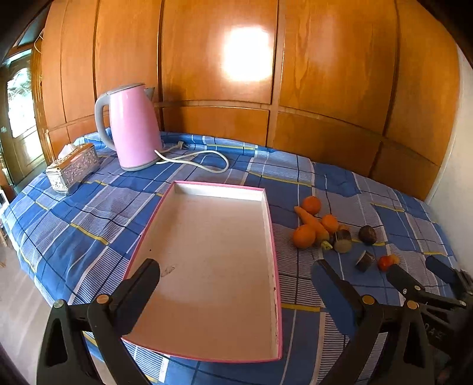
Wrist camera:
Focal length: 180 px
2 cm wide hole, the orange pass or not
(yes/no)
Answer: No
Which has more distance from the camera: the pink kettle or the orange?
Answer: That's the pink kettle.
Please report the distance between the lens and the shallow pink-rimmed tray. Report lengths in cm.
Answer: 30.1 cm.
